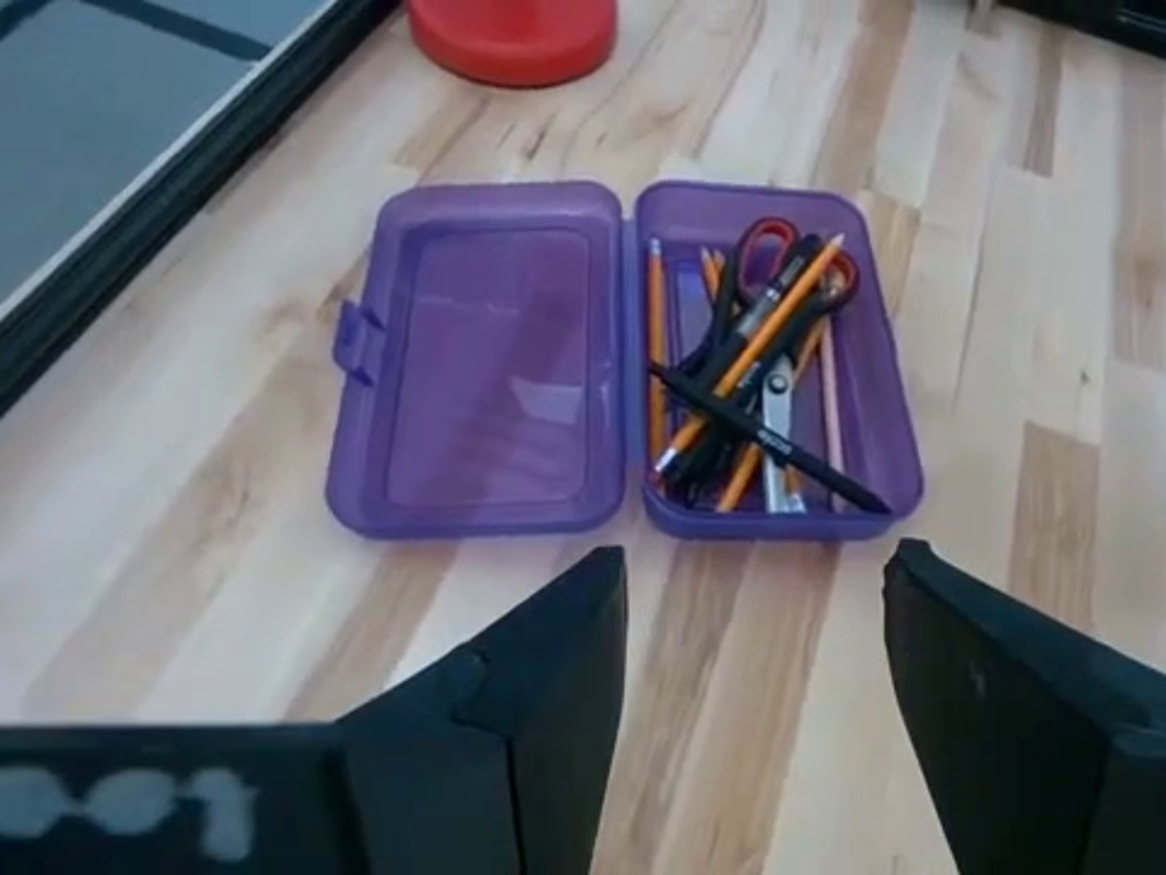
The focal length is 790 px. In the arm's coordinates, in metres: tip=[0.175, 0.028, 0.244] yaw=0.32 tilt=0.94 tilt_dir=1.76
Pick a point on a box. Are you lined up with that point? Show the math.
Box: at (494, 329)
Going straight down, the gripper lands at: (614, 828)
Error right in the image ≈ -0.079 m
Error up in the image ≈ 0.247 m
Image right, in the arm's axes = (cos(yaw), sin(yaw)) = (cos(0.32), sin(0.32)) = (0.949, 0.315)
Image up, in the arm's axes = (-sin(yaw), cos(yaw)) = (-0.315, 0.949)
Move = error right × image right + error up × image up = -0.079 × (0.949, 0.315) + 0.247 × (-0.315, 0.949) = (-0.153, 0.210) m
New position = tip + move = (0.175, 0.028) + (-0.153, 0.210) = (0.022, 0.238) m
Length of the move = √((-0.153)² + 0.210²) = 0.260 m
Lined up (within 0.02 m)? 0.260 ≥ 0.02, so no
